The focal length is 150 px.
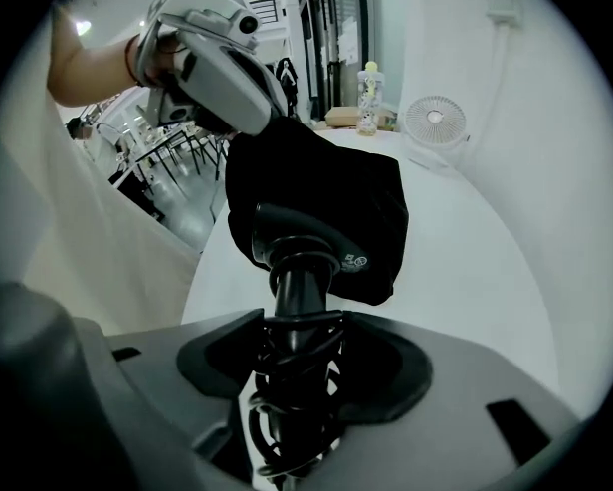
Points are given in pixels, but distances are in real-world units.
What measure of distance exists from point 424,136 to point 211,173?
2655 mm

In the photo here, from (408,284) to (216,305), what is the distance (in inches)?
8.93

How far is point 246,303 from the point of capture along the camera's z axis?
157mm

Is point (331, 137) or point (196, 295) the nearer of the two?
point (196, 295)

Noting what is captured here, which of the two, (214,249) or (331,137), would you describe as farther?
(331,137)

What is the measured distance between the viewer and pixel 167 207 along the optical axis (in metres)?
1.763

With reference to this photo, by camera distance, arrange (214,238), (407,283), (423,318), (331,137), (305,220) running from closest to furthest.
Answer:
(305,220) → (423,318) → (407,283) → (214,238) → (331,137)

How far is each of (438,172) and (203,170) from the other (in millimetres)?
2987

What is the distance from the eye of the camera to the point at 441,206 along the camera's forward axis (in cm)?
21.8

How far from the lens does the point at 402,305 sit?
0.142 m

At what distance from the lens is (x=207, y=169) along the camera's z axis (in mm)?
2087

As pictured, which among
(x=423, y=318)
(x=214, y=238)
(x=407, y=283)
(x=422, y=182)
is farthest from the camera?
(x=422, y=182)

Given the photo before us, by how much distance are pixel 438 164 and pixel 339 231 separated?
0.425 m

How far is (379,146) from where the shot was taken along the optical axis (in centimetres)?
37.4

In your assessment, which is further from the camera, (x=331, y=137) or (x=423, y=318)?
(x=331, y=137)

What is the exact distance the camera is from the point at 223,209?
0.846 ft

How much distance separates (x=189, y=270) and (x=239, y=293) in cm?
20.5

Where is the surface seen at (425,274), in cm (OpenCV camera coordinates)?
(14.8, 3.7, 15.7)

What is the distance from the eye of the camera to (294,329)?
0.315 ft

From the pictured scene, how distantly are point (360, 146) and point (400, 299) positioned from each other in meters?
0.421

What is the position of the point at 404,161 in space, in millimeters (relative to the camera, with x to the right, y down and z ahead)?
(252, -213, 312)

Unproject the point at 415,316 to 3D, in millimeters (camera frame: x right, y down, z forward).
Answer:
(117, 77, 133)

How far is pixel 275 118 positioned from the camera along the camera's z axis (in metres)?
0.074
